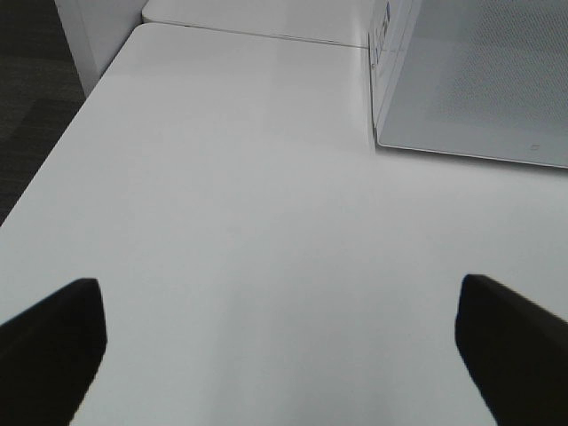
> the depth at pixel (209, 376)? Tell me briefly.
Pixel (209, 376) lies at roughly 35.0 centimeters from the camera.
> I'm trying to figure out if pixel (255, 123) or pixel (47, 204) is closer to the camera. Which? Tell me briefly.
Between pixel (255, 123) and pixel (47, 204), the one more in the foreground is pixel (47, 204).
> what is distance of pixel (492, 231) to the camera
Tell me briefly.
In camera coordinates, pixel (492, 231) has a depth of 47.5 centimeters.
> In this image, is pixel (398, 66) over 100 centimeters away from the camera?
no
